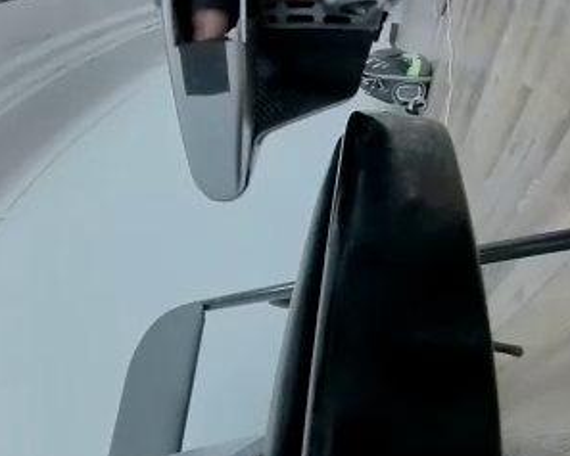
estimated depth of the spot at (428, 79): 134 centimeters.
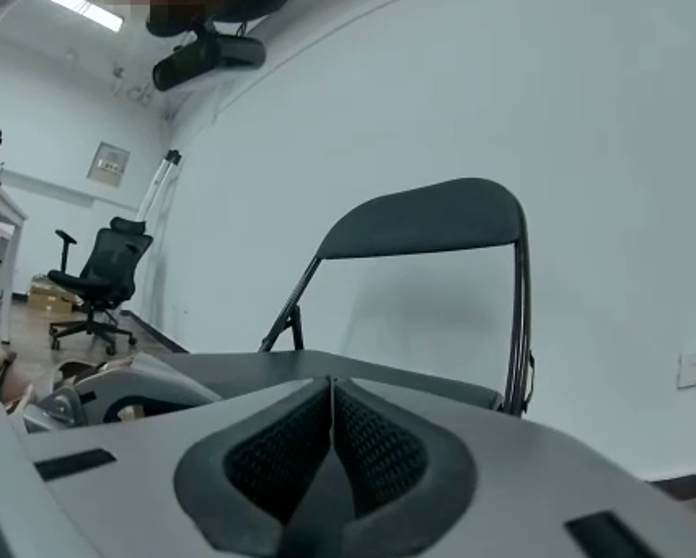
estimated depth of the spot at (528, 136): 54 centimeters.
